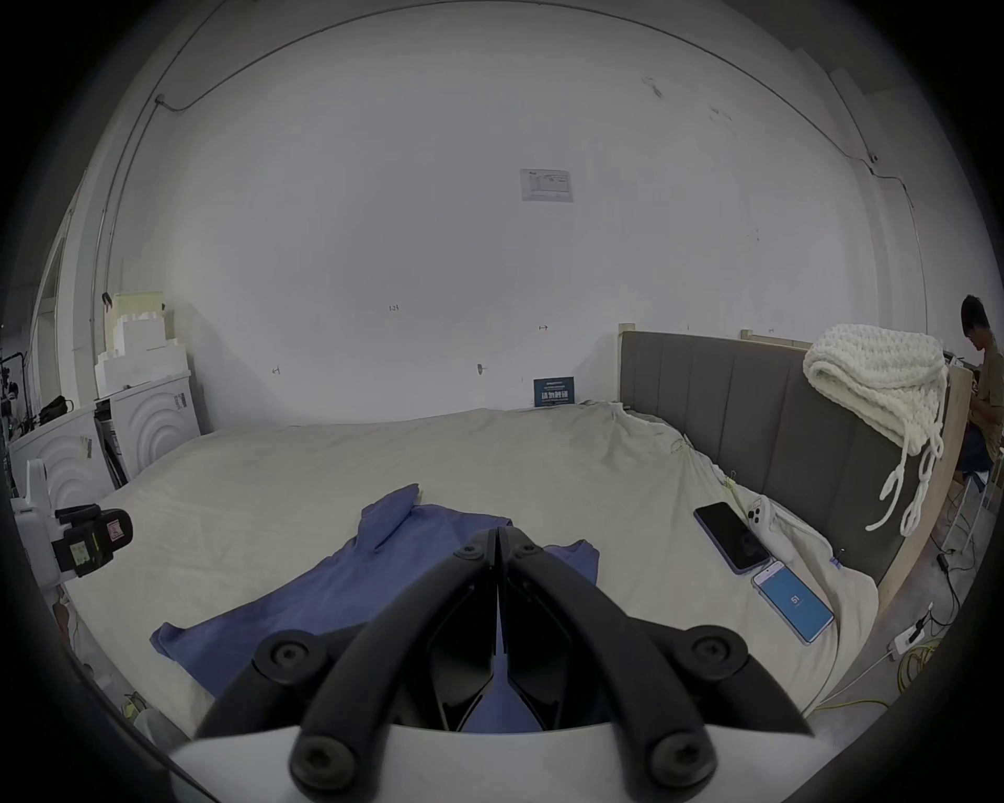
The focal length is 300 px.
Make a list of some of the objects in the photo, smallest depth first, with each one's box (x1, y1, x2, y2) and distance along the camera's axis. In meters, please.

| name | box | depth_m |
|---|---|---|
| black smartphone | [694, 502, 772, 575] | 0.335 |
| blue shirt | [151, 485, 599, 732] | 0.452 |
| white paper sign | [520, 169, 573, 202] | 1.036 |
| dark blue box | [534, 377, 575, 407] | 1.256 |

